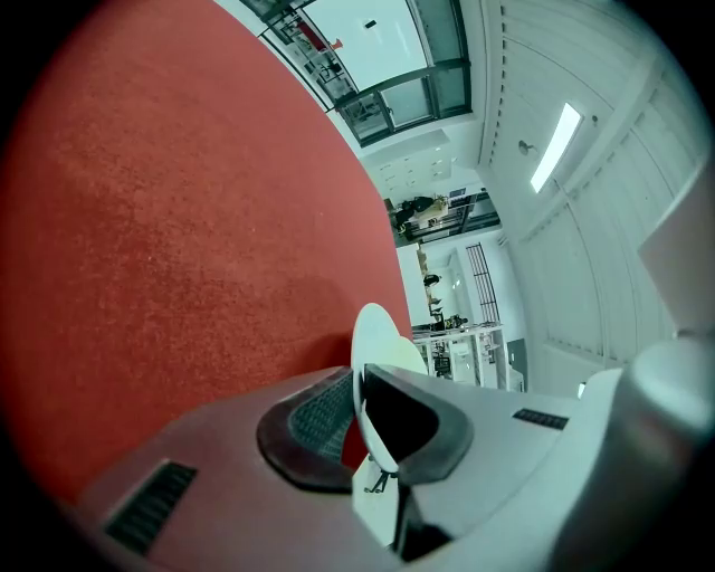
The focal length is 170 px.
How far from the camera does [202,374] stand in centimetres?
7.6

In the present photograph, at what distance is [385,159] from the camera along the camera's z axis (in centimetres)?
222.5

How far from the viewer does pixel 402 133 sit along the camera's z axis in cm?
214.2
